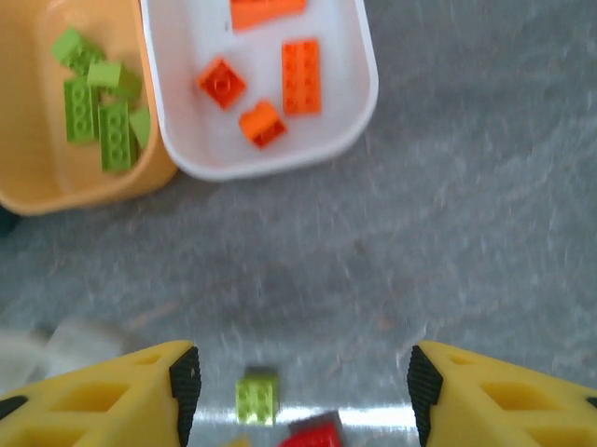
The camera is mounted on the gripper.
(1) Which lies at a greater distance from the gripper's fingertips, the lime green brick at (x=117, y=140) or the orange lego at (x=301, y=79)?
Solution: lime green brick
(2) On the image's horizontal axis, does the orange two-by-four brick at (x=218, y=79) fall left or right of the lime green brick at (x=117, y=140)?
Solution: right
